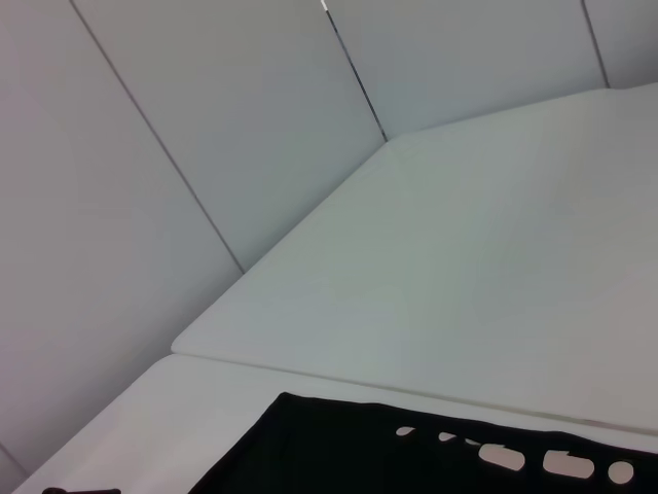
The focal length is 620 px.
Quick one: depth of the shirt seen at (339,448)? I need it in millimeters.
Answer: 495 mm
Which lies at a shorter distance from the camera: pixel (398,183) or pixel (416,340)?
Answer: pixel (416,340)
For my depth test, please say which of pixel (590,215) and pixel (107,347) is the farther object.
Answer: pixel (107,347)
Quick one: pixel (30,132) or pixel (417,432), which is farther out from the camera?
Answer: pixel (30,132)
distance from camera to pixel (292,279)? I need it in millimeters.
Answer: 830 mm
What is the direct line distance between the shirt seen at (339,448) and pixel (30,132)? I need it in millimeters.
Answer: 542 mm
